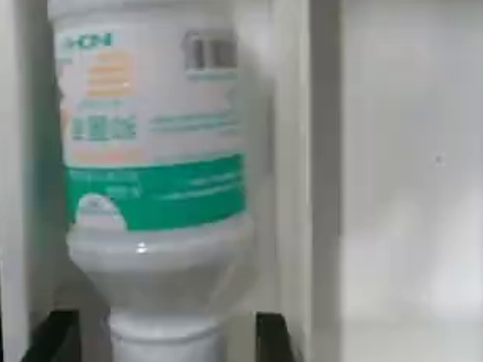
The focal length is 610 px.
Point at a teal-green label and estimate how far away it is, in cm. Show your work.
Position in the image: (144, 198)
Edge pixels: (69, 202), (243, 189)
Apparent size = sqrt((243 - 69)^2 + (202 - 189)^2) = 174 px
Actual size ≈ 4.0 cm
Distance = focal length * actual size / apparent size = 610 * 4.0 / 174 = 14.0 cm
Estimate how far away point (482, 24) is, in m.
0.18
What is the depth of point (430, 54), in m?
0.18
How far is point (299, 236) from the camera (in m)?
0.16
